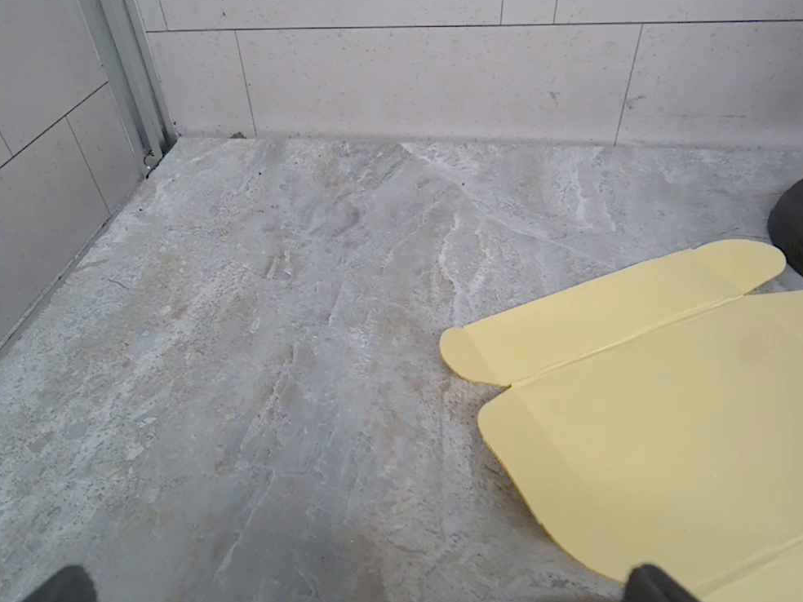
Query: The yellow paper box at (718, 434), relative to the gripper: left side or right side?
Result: right
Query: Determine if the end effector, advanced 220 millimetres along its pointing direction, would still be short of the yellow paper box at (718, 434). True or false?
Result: false
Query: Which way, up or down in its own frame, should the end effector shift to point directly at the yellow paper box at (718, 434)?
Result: down
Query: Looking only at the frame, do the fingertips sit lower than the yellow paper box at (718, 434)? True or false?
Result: true
